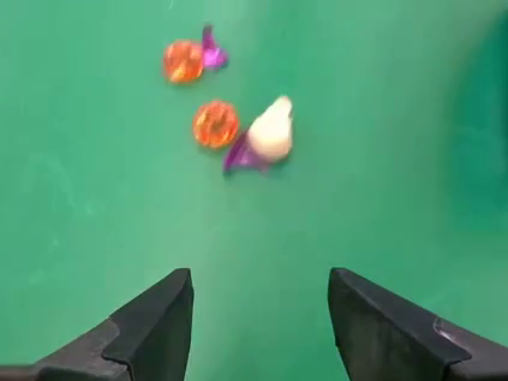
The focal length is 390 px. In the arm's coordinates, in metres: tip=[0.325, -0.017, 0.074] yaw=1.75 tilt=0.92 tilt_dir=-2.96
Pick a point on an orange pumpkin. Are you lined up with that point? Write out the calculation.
Orange pumpkin: pixel (216, 120)
Going straight down, the gripper lands at: (251, 340)
Offset right in the picture ~ -0.014 m
Offset up in the picture ~ 0.109 m
Picture right, in the arm's axes = (cos(yaw), sin(yaw)) = (cos(1.75), sin(1.75)) = (-0.178, 0.984)
Picture up, in the arm's axes = (-sin(yaw), cos(yaw)) = (-0.984, -0.178)
Move = offset right * picture right + offset up * picture up = -0.014 * (-0.178, 0.984) + 0.109 * (-0.984, -0.178) = (-0.105, -0.033) m
Goal = tip + move = (0.325, -0.017) + (-0.105, -0.033) = (0.220, -0.050) m
Length of the move = sqrt((-0.105)**2 + (-0.033)**2) = 0.110 m
Lined up (within 0.02 m)? 0.110 >= 0.02, so no
